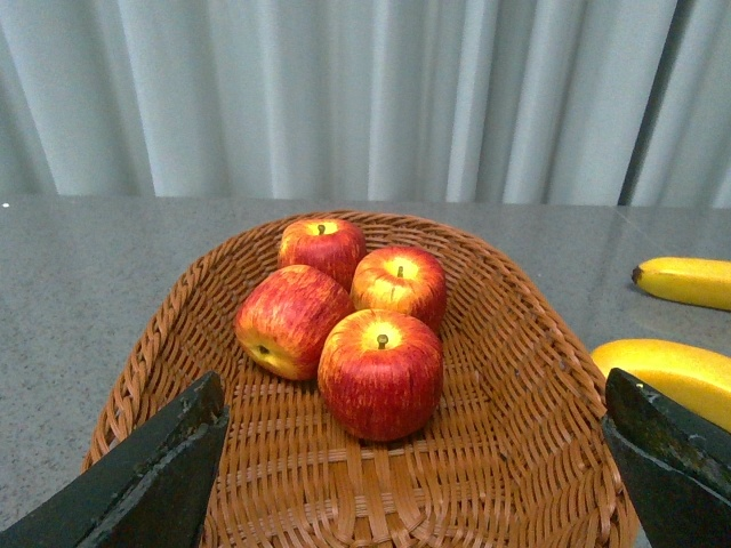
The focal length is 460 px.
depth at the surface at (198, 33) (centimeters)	56.5
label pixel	not in view
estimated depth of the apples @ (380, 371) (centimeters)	22.6
